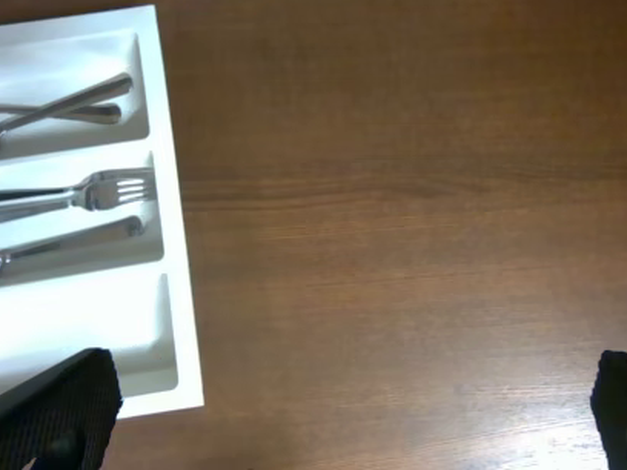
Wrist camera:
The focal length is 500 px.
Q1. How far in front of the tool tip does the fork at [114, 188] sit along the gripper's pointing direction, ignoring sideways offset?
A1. 33.3 centimetres.

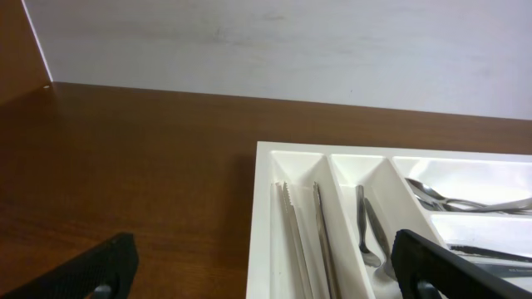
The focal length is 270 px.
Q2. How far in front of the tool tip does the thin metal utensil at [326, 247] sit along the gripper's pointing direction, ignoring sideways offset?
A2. 13.9 centimetres.

